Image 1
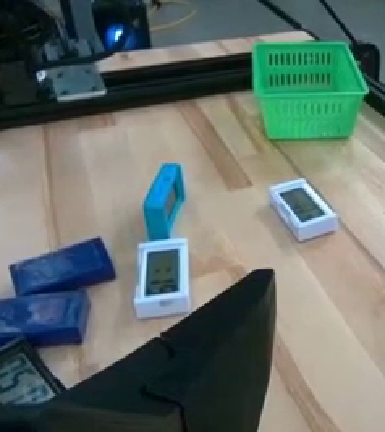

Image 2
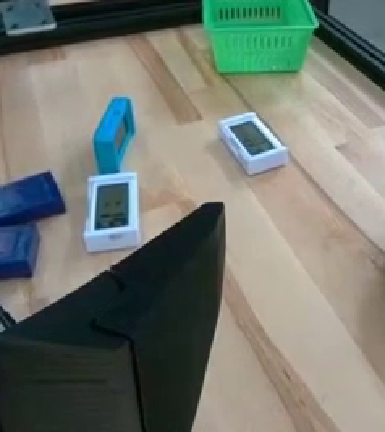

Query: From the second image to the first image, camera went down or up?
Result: Up
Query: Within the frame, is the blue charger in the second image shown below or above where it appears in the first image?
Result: Above
